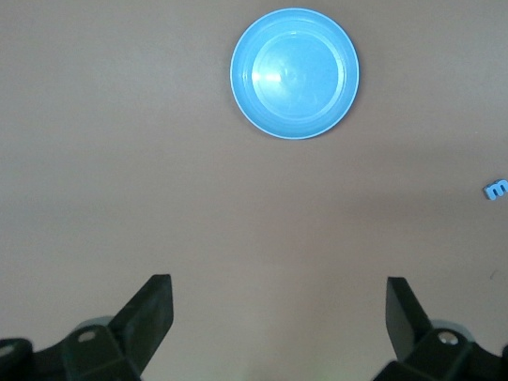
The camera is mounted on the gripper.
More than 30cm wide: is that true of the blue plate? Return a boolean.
false
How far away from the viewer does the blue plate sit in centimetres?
57.7cm
